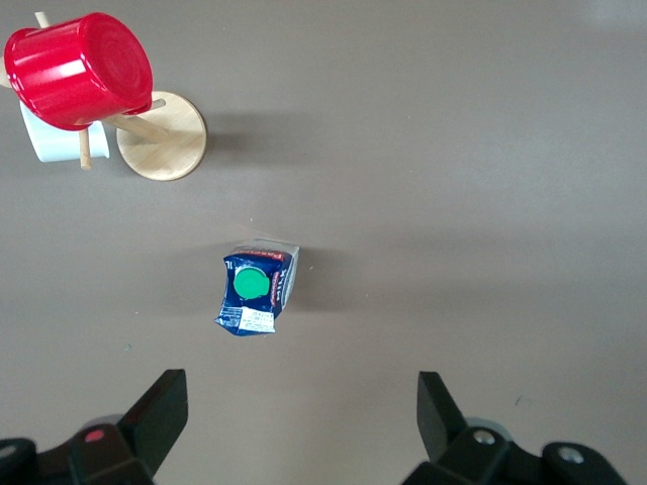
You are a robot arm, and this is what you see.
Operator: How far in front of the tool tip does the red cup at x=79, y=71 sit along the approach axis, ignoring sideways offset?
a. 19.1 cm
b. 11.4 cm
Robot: b.
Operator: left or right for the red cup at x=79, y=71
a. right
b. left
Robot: b.
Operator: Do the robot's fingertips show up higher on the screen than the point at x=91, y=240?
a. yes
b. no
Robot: b.
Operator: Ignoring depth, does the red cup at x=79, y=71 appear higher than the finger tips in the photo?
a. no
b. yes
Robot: b.
